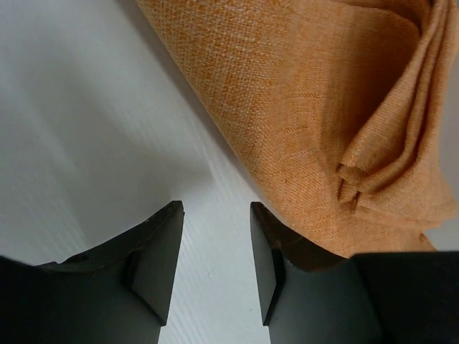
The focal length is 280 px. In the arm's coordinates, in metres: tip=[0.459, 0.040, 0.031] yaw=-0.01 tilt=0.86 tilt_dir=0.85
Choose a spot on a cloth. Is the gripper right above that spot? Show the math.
Cloth: pixel (323, 91)
Where the gripper would land: (202, 196)
Gap right in the image ≈ 0.079 m
Gap up in the image ≈ 0.060 m
Image right, in the arm's axes = (cos(yaw), sin(yaw)) = (cos(-0.01), sin(-0.01)) = (1.000, -0.010)
Image up, in the arm's axes = (-sin(yaw), cos(yaw)) = (0.010, 1.000)
Move = gap right × image right + gap up × image up = 0.079 × (1.000, -0.010) + 0.060 × (0.010, 1.000) = (0.080, 0.059) m
Goal = tip + move = (0.459, 0.040) + (0.080, 0.059) = (0.539, 0.099) m
Distance to move = √(0.080² + 0.059²) = 0.099 m
Lined up (within 0.02 m)? 0.099 ≥ 0.02, so no
